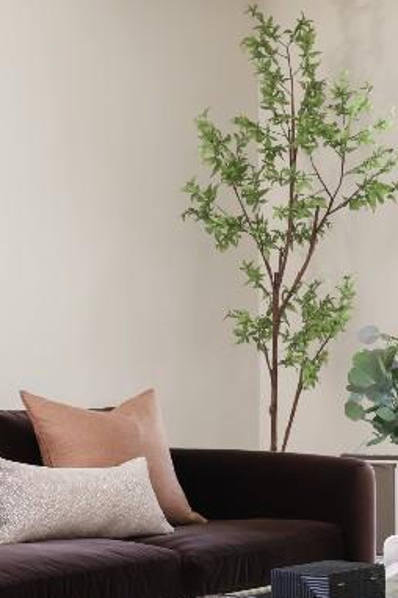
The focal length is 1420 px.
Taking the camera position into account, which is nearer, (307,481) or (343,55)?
(307,481)

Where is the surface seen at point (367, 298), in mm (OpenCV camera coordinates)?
(671, -4, 5636)

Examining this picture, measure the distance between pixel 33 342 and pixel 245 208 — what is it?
1295mm

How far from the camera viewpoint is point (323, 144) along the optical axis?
18.2 ft

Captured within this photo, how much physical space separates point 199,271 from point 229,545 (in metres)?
1.94

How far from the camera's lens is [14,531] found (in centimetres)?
383

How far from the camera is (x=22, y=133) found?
16.3ft

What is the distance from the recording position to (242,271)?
5828 millimetres

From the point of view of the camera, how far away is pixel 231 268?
5.81 m

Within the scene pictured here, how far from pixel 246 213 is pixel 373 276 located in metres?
0.56

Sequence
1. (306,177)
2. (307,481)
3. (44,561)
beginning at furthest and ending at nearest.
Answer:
(306,177)
(307,481)
(44,561)

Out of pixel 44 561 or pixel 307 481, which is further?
pixel 307 481

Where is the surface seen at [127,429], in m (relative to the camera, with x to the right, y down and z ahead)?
(-0.22, 0.40, 4.35)

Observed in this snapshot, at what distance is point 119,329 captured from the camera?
5.29 meters

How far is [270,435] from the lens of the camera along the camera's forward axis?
5.77 meters

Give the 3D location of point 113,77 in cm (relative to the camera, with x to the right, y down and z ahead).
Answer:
(-31, -82, 532)

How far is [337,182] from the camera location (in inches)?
226

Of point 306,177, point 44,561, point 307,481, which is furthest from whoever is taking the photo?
point 306,177

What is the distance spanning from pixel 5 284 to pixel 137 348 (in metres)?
0.70

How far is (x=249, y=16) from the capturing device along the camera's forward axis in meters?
5.95

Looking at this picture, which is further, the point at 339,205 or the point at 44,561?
the point at 339,205

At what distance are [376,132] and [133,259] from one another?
105 centimetres

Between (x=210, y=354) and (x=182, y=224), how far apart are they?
53 centimetres
